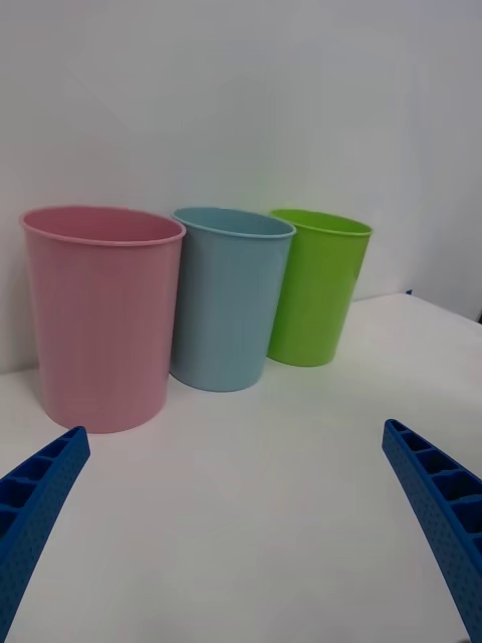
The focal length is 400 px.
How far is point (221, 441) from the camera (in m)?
0.459
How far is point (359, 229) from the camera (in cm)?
64.4
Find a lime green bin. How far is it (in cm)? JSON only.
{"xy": [323, 266], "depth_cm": 56.7}
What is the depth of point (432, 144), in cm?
86.6
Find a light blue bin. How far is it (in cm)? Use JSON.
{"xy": [230, 277], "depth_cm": 47.2}
